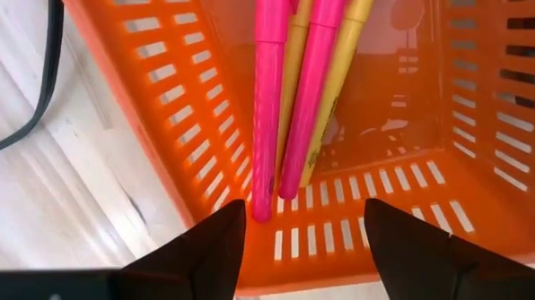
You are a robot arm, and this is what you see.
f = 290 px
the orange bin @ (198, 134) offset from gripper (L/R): Left by 3.9 cm
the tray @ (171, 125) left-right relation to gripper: Left
